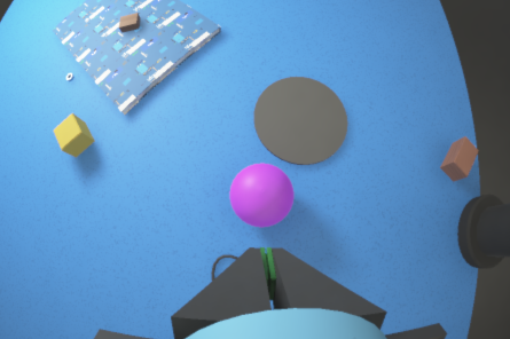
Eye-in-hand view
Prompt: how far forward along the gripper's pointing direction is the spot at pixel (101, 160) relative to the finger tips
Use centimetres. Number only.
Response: 17.5

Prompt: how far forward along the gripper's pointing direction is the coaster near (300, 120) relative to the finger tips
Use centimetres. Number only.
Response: 18.4

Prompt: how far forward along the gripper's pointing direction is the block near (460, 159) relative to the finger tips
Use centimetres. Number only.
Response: 13.7

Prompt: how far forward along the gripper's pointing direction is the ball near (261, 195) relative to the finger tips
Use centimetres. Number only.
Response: 10.1

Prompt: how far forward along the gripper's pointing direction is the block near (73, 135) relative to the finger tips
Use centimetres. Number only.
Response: 15.6

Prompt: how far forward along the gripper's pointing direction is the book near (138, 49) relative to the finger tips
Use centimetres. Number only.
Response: 22.6

